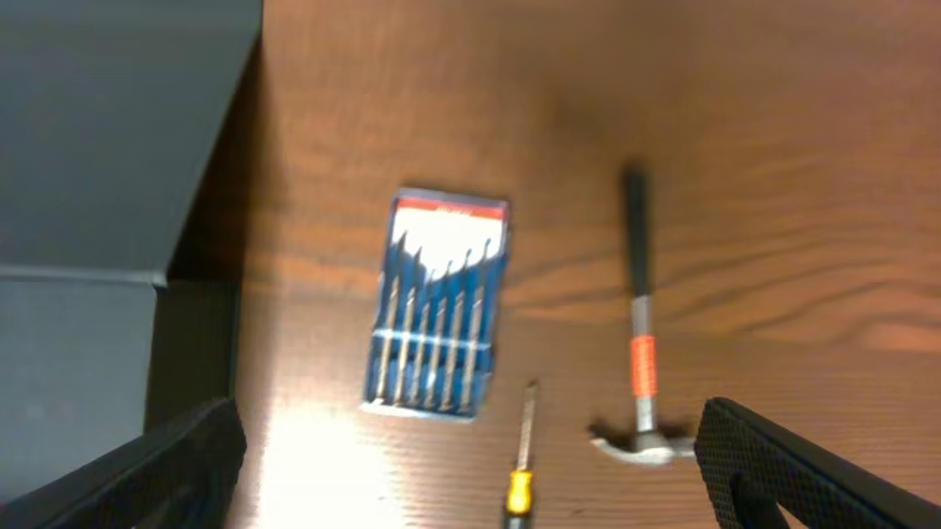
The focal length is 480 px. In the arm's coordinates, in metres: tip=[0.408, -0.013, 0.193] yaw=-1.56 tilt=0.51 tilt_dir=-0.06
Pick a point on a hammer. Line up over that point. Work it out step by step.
Hammer: pixel (655, 445)
Spot straight below the gripper: (454, 346)
Gap right in the image: about 0.119 m
Gap up in the image: about -0.058 m
Image right, in the arm's axes = (cos(yaw), sin(yaw)) = (cos(-1.56), sin(-1.56)) = (0.011, -1.000)
Image up, in the arm's axes = (-sin(yaw), cos(yaw)) = (1.000, 0.011)
Move = gap right * image right + gap up * image up = 0.119 * (0.011, -1.000) + (-0.058) * (1.000, 0.011) = (-0.057, -0.120) m
Goal = tip + move = (0.408, -0.013) + (-0.057, -0.120) = (0.351, -0.133) m
Distance to move = sqrt((-0.057)^2 + (-0.120)^2) = 0.133 m
Lined up to begin with (within 0.02 m)? 0.133 >= 0.02, so no
